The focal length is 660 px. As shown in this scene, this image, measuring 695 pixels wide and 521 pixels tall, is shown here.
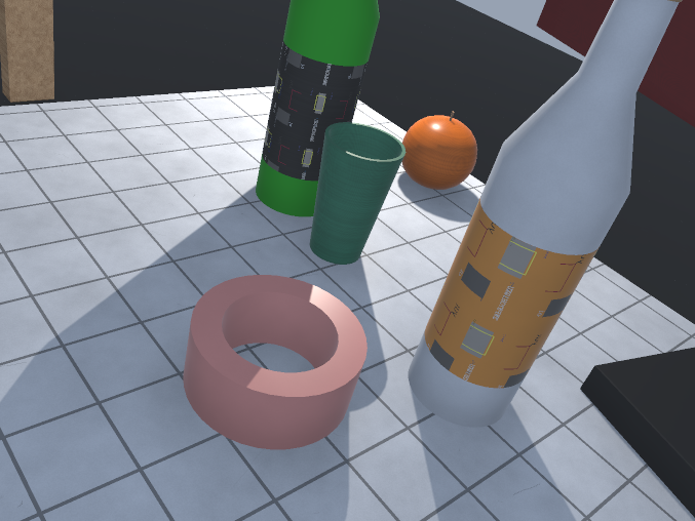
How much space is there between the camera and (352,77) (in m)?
0.564

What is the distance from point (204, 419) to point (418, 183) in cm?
41.0

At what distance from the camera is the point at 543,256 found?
37.9cm

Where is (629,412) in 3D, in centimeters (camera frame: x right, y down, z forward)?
(20.4, 11.1, 48.4)

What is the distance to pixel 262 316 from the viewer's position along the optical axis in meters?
0.462

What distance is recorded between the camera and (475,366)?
1.410 feet

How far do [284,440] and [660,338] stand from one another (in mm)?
389

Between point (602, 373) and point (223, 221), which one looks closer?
point (602, 373)

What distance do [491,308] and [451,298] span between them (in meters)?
0.031

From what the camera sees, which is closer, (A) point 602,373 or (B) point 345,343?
(B) point 345,343

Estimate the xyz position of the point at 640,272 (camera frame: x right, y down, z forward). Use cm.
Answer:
(107.3, 4.4, 246.2)

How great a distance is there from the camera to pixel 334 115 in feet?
1.894

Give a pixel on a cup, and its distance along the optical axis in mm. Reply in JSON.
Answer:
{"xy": [352, 189], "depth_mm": 532}

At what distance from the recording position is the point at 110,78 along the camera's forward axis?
2.723 m

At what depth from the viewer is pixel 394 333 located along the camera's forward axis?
0.524 meters

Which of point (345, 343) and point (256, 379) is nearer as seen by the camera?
point (256, 379)

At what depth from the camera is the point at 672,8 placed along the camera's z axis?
0.328 m

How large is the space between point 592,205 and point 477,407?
163 millimetres

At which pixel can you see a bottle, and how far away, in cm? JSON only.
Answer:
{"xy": [543, 214], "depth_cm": 36.7}
